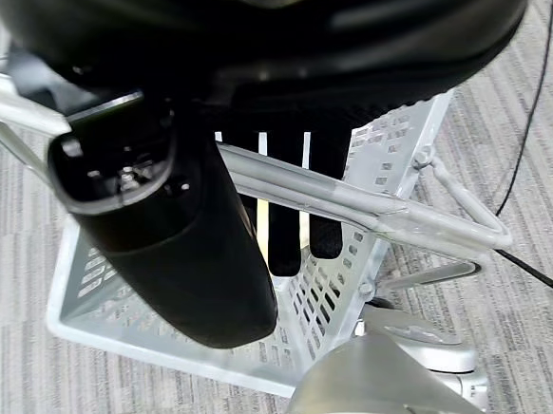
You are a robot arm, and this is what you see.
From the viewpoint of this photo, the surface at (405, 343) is thirty centimetres away.
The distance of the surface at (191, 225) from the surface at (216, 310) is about three centimetres.
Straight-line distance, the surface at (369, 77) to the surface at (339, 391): fifteen centimetres.
